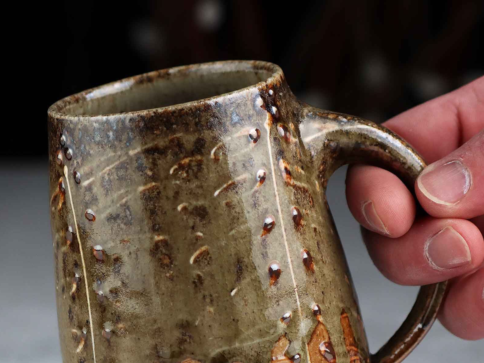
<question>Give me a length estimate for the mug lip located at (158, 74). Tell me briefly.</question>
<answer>7.1 cm or so.</answer>
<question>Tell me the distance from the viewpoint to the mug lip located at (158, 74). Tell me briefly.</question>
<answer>Approximately 40.5 cm.</answer>
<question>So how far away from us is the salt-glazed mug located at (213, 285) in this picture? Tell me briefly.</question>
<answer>About 35.7 cm from the camera.</answer>
